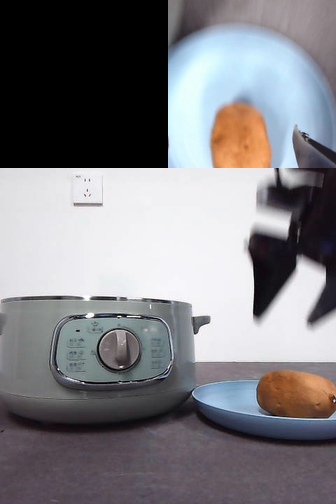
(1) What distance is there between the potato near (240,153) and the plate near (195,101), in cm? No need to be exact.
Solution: 9 centimetres
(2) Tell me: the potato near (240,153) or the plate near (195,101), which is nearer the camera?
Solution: the potato
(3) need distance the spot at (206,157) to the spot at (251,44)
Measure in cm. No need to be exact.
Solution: 13 centimetres
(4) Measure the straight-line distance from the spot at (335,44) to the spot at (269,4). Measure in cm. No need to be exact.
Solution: 9 centimetres
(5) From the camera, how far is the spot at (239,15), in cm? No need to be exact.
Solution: 25 centimetres
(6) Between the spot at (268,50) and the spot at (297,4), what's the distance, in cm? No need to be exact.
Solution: 7 centimetres
